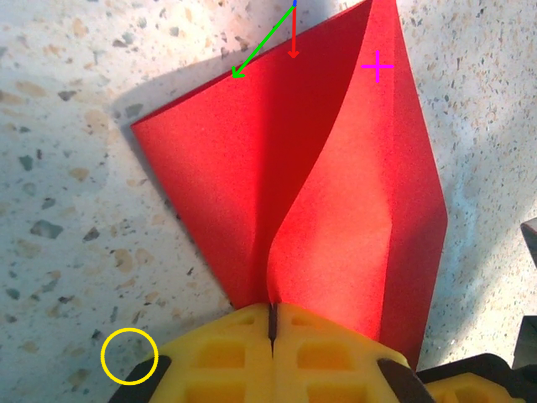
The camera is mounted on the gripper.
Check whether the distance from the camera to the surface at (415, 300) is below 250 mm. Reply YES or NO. YES.
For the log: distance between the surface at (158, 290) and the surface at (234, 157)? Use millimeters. Around 36 mm.
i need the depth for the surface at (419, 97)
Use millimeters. Around 122 mm.
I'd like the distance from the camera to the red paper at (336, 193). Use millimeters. Around 99 mm.
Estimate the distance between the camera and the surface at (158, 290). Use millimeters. Around 75 mm.
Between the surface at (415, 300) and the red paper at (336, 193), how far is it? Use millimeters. Around 76 mm.
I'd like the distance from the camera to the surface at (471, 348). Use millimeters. Around 192 mm.
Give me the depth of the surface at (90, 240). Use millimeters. Around 65 mm.
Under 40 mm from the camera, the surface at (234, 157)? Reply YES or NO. NO.
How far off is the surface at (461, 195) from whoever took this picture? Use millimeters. Around 154 mm.
